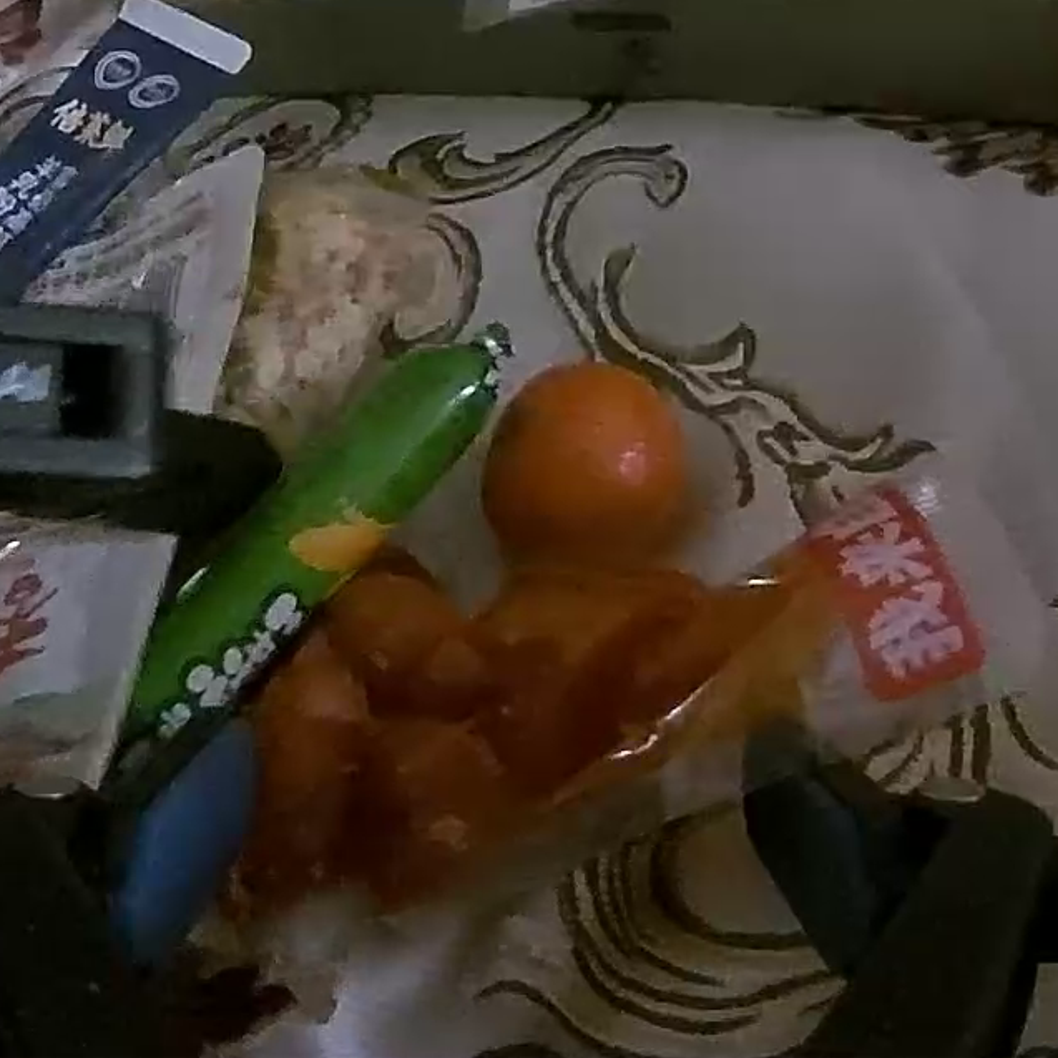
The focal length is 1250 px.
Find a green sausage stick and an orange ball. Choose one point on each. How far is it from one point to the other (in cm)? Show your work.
Green sausage stick: at (301, 540), depth ~ 18.8 cm
Orange ball: at (585, 464), depth ~ 19.2 cm
Difference across the image ~ 4.5 cm
Depth difference = 19.2 - 18.8 = 0.4 cm
Straight-line distance = sqrt(difference across the image**2 + depth difference**2) = sqrt(4.5**2 + 0.4**2) = 4.5 cm
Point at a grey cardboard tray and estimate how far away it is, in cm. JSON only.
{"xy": [814, 50], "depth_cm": 24.0}
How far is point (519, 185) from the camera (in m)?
0.259
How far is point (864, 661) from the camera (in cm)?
13.3
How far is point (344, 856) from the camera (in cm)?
17.2
